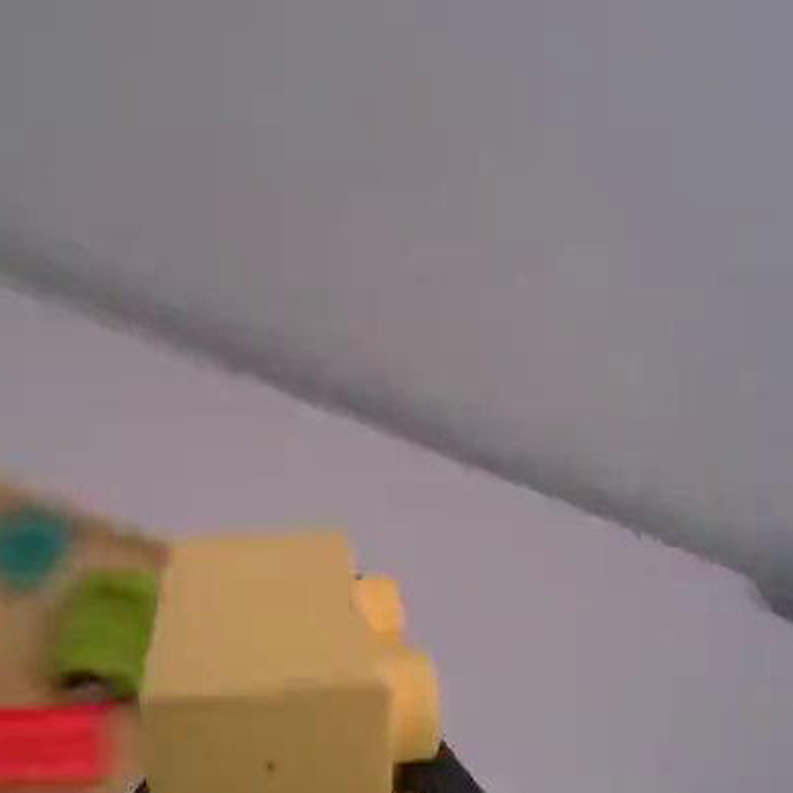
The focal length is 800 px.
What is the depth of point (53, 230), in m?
0.542
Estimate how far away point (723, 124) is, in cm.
39.0
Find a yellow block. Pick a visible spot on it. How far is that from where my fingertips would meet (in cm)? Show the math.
Where the fingertips would meet: pixel (305, 777), depth ≈ 9.5 cm
Yellow block: pixel (268, 747), depth ≈ 6.4 cm
Forward = object depth − fingertip depth = 6.4 − 9.5 = -3.1 cm
Right of the fingertips ≈ -0.3 cm
Down from the fingertips ≈ -1.4 cm
Distance = √(forward² + right² + down²) = √((-3.1)² + (-0.3)² + (-1.4)²) = 3.4 cm
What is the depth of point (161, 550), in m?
0.413
